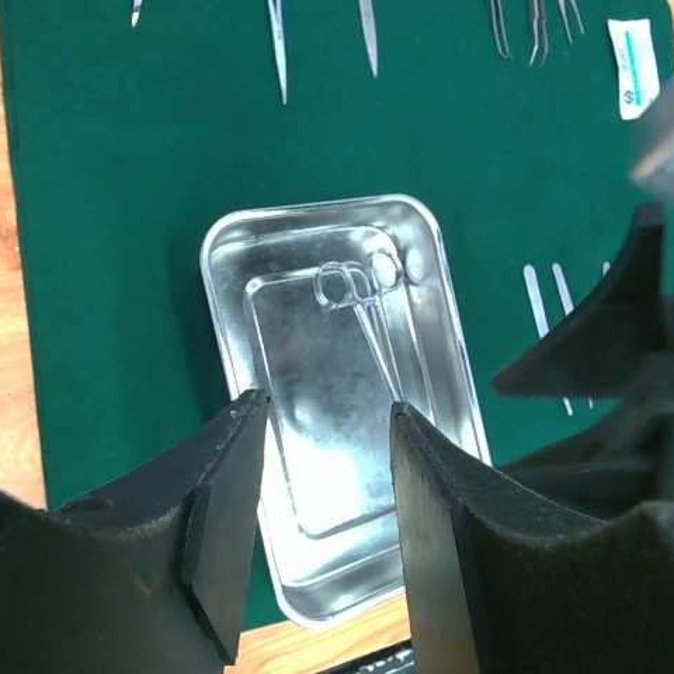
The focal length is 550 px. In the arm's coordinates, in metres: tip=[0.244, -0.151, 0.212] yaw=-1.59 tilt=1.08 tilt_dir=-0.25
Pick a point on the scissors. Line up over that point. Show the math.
Scissors: pixel (368, 281)
Where the gripper would land: (197, 417)
Offset right in the image: about 0.112 m
Offset up in the image: about 0.098 m
Image right, in the arm's axes = (cos(yaw), sin(yaw)) = (cos(-1.59), sin(-1.59)) = (-0.019, -1.000)
Image up, in the arm's axes = (-sin(yaw), cos(yaw)) = (1.000, -0.019)
Move = offset right * image right + offset up * image up = 0.112 * (-0.019, -1.000) + 0.098 * (1.000, -0.019) = (0.096, -0.114) m
Target = tip + move = (0.244, -0.151) + (0.096, -0.114) = (0.340, -0.265) m
Distance to move = sqrt(0.096^2 + (-0.114)^2) = 0.149 m
Lined up to begin with (within 0.02 m)? 0.149 >= 0.02, so no
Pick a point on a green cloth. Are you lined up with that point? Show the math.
Green cloth: pixel (153, 129)
Where the gripper would land: (197, 417)
Offset right in the image: about -0.039 m
Offset up in the image: about 0.172 m
Image right, in the arm's axes = (cos(yaw), sin(yaw)) = (cos(-1.59), sin(-1.59)) = (-0.019, -1.000)
Image up, in the arm's axes = (-sin(yaw), cos(yaw)) = (1.000, -0.019)
Move = offset right * image right + offset up * image up = -0.039 * (-0.019, -1.000) + 0.172 * (1.000, -0.019) = (0.173, 0.036) m
Target = tip + move = (0.244, -0.151) + (0.173, 0.036) = (0.417, -0.115) m
Distance to move = sqrt(0.173^2 + 0.036^2) = 0.177 m
Lined up (within 0.02 m)? 0.177 >= 0.02, so no
